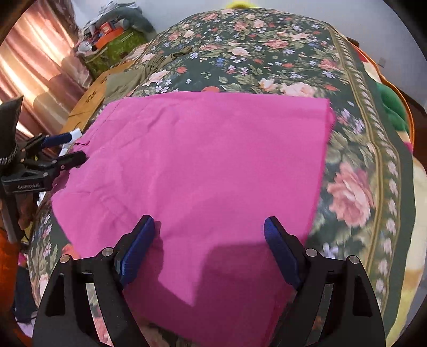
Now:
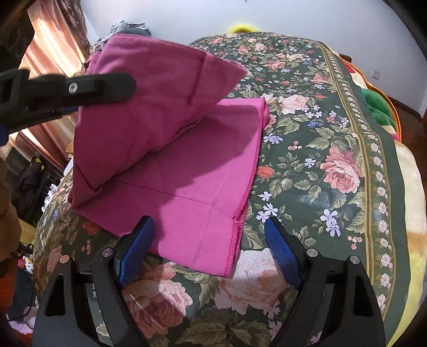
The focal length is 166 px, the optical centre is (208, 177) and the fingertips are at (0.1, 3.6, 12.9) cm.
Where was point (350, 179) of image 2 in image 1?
[360, 209]
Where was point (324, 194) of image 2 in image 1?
[327, 225]
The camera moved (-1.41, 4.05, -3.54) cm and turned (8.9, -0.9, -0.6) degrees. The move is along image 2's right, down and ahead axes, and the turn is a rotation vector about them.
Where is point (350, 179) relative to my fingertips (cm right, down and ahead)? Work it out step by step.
Match in image 1: (360, 209)
Lens distortion: too large to triangulate
Estimated depth ≈ 12.3 cm
Right of the camera ≈ 14.5 cm
Down from the camera ≈ 0.3 cm
From the fingertips = (right, down, depth) − fingertips = (14.5, 0.3, 12.3) − (0.1, 3.6, 12.9) = (14.4, -3.3, -0.6) cm
Is that point where the fingertips would close? no
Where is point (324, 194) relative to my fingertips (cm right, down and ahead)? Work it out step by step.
Match in image 1: (327, 225)
Lens distortion: too large to triangulate
Estimated depth ≈ 13.3 cm
Right of the camera ≈ 11.4 cm
Down from the camera ≈ 1.7 cm
From the fingertips = (right, down, depth) − fingertips = (11.4, 1.7, 13.3) − (0.1, 3.6, 12.9) = (11.3, -1.9, 0.4) cm
Is that point where the fingertips would close? no
